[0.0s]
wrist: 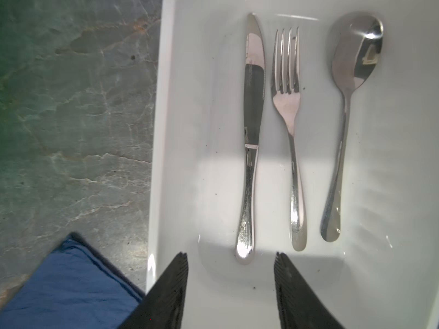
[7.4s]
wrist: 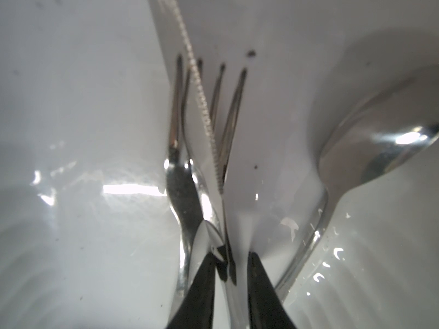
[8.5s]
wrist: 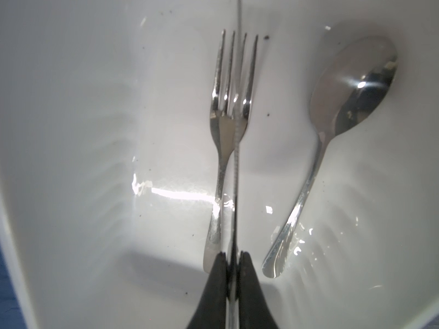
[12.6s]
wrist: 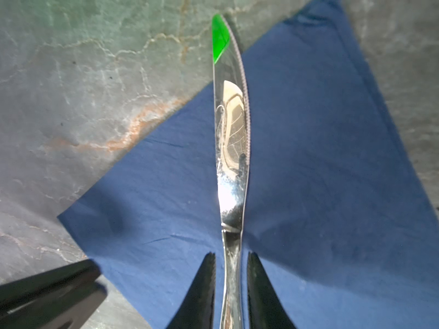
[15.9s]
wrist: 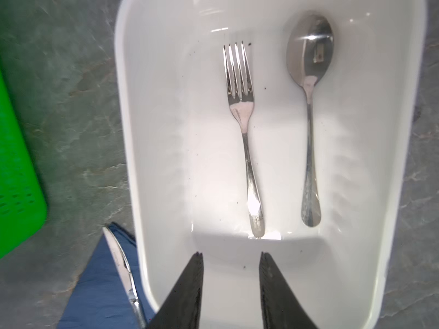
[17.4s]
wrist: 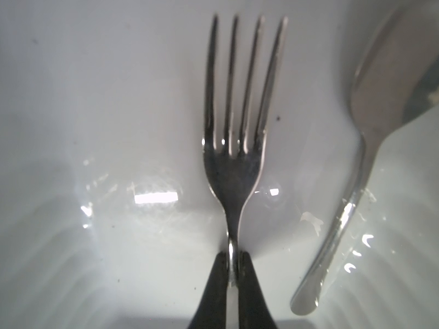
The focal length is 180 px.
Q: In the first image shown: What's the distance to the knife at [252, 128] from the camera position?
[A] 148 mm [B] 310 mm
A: A
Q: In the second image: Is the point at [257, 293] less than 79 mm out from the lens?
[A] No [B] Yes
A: B
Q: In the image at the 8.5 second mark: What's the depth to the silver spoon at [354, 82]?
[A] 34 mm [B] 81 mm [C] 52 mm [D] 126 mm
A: B
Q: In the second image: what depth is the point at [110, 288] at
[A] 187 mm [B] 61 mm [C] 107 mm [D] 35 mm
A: C
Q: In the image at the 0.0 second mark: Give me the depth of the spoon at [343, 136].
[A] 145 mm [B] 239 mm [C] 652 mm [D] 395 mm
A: A
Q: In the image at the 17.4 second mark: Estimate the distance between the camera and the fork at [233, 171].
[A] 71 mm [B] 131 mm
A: A
